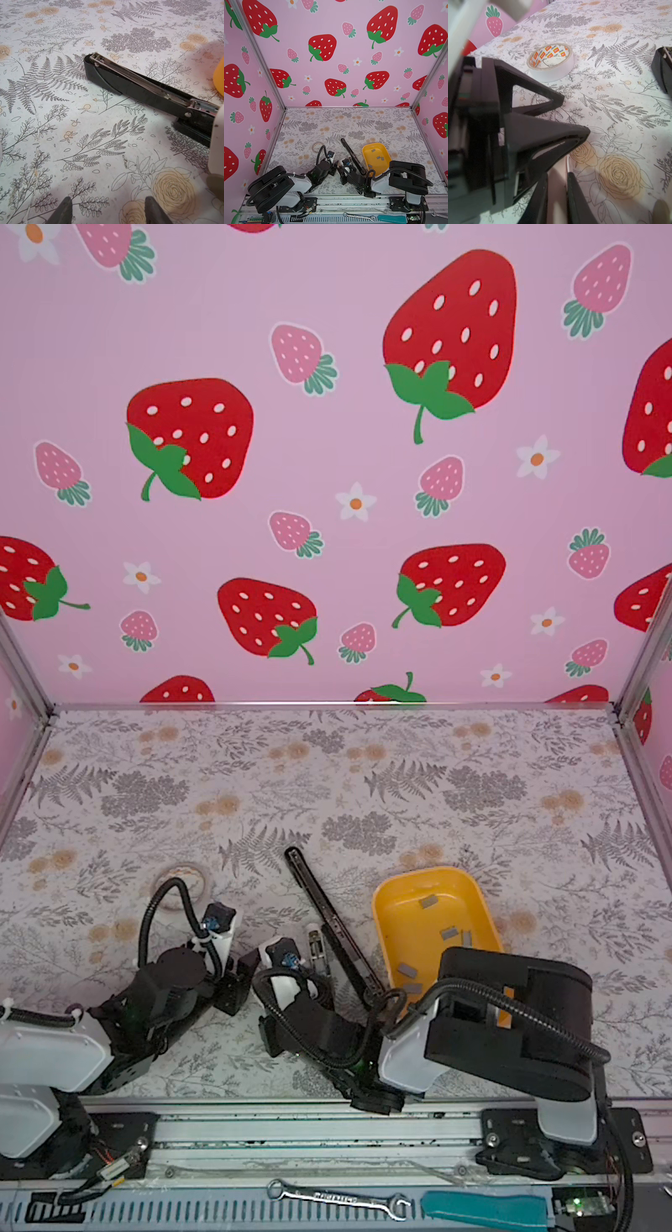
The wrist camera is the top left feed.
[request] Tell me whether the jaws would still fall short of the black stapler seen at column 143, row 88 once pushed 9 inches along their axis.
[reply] nope
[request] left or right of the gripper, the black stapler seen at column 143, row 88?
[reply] The answer is right.
